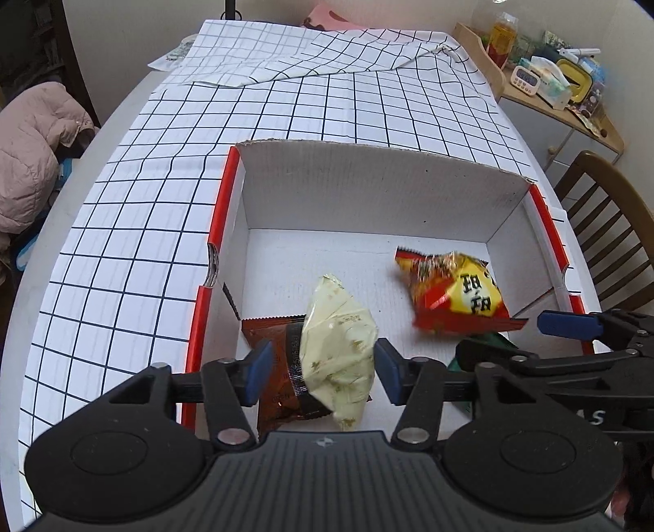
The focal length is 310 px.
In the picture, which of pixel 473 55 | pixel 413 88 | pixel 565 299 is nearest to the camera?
pixel 565 299

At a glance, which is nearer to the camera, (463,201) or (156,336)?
(156,336)

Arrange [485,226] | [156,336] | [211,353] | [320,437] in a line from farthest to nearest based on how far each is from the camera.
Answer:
[485,226] → [156,336] → [211,353] → [320,437]

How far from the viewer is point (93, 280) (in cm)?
25.9

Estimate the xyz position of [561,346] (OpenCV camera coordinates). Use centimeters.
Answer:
(19.9, 6.1, 19.5)

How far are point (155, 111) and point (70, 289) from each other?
1.045ft

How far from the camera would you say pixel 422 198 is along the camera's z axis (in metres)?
0.27

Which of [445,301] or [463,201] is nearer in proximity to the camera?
[445,301]

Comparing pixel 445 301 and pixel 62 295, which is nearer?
pixel 445 301

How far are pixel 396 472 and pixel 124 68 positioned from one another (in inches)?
46.93

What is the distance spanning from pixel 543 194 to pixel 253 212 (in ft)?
1.48

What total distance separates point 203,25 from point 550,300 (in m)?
0.81

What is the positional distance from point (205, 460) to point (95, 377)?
256mm

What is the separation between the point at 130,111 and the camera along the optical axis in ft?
1.32

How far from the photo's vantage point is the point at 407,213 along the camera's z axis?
0.29 m

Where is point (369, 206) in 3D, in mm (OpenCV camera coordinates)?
(43, -62, 280)

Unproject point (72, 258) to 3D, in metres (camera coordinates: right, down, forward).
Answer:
(-0.291, -0.017, 0.267)

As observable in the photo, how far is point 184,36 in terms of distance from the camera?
0.65 m

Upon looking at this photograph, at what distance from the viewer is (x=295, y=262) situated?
0.960 ft

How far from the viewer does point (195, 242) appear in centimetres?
29.3

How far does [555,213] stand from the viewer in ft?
1.16

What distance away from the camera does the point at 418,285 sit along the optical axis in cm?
24.9

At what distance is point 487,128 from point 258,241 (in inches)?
18.53
